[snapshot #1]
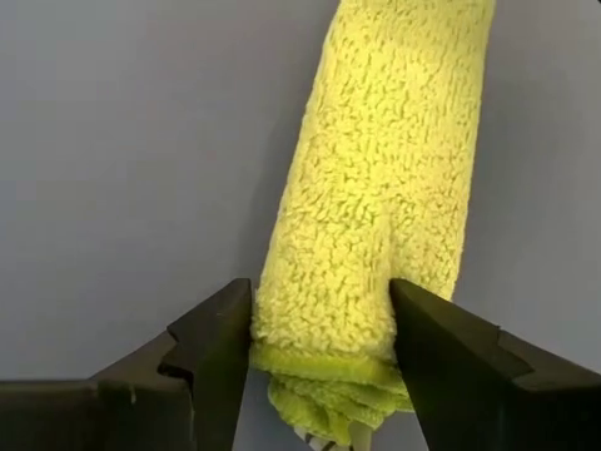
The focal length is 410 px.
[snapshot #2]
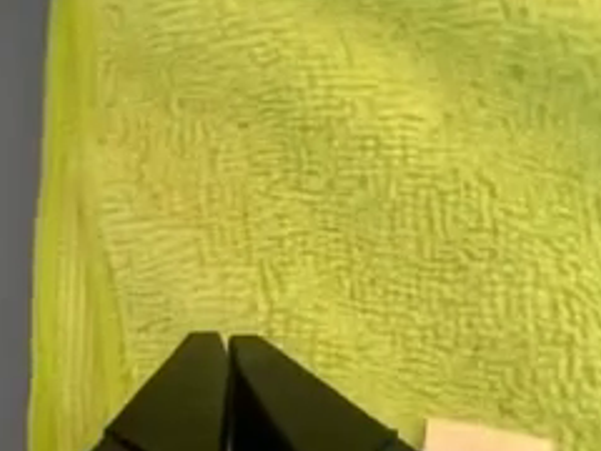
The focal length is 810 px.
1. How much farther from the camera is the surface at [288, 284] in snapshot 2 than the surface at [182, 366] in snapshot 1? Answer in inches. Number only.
3.3
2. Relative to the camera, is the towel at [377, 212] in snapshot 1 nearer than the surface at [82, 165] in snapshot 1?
Yep.
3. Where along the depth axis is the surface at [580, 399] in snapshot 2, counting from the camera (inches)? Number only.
5.2
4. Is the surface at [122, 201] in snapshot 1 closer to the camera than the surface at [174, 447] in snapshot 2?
Nope.
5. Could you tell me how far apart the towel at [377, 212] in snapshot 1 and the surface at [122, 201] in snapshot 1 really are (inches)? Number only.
3.3
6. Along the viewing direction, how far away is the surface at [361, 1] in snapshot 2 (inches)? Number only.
6.0
